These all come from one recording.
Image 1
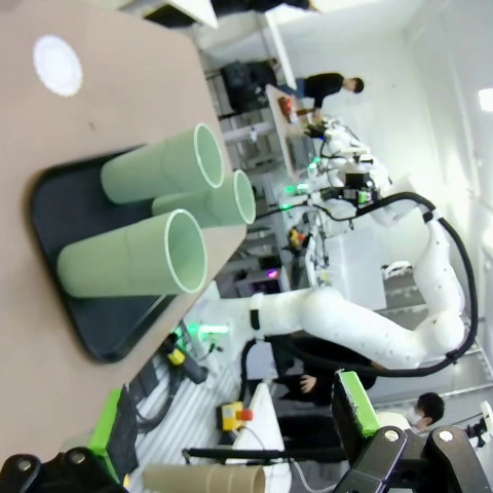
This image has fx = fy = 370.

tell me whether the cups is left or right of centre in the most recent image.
Left
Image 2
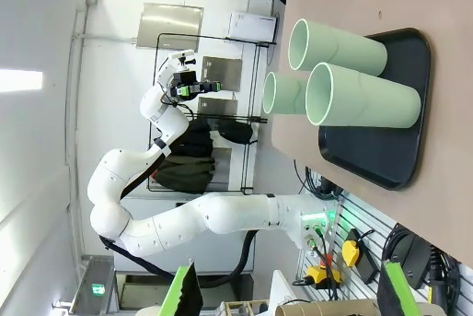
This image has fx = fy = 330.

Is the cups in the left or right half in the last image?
Right
